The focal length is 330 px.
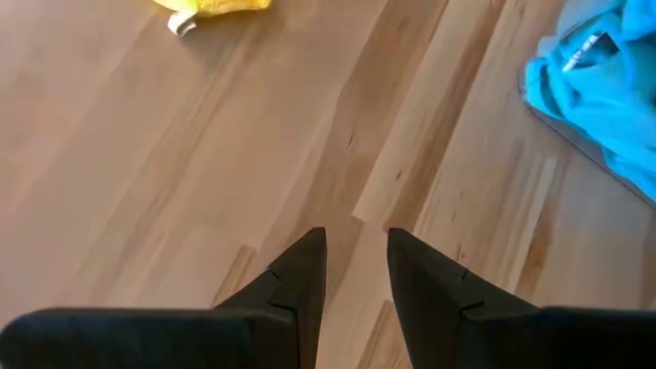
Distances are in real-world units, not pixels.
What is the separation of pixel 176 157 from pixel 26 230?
91 millimetres

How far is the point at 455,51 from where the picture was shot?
0.846 ft

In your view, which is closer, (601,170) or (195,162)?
(195,162)

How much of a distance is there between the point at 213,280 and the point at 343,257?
0.08m

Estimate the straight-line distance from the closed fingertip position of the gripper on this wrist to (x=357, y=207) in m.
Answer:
0.12

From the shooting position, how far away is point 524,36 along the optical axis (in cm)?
27.3

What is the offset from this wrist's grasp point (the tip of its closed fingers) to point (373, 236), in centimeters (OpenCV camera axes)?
(1.9, 1.4, 11.6)

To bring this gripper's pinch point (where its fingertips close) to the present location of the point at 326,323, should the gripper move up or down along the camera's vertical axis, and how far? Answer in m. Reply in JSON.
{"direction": "down", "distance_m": 0.068}

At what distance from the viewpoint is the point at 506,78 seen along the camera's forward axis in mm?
263

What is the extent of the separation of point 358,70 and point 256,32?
0.249 feet

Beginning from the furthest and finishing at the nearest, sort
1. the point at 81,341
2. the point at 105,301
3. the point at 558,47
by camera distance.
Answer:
the point at 558,47 > the point at 105,301 > the point at 81,341

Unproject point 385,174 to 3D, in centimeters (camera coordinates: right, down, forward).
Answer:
(3.9, -0.9, 23.3)

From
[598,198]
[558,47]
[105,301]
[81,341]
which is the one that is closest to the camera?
[81,341]

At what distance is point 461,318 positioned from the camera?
5.9 centimetres

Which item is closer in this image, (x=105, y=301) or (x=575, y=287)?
(x=105, y=301)

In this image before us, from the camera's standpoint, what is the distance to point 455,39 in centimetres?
26.0

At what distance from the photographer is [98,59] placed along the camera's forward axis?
0.21m

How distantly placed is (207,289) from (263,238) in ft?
0.15

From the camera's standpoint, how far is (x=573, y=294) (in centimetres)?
24.6

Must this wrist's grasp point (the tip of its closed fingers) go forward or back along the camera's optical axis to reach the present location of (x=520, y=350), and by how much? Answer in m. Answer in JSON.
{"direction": "back", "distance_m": 0.065}

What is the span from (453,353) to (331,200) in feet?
0.54

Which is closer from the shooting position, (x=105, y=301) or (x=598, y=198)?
(x=105, y=301)

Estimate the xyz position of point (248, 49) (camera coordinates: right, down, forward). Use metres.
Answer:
(-0.056, -0.095, 0.227)

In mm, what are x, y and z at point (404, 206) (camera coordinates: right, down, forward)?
(51, 13, 232)

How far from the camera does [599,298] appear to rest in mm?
249

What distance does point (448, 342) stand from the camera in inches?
2.57

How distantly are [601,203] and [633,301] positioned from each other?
7.9 centimetres
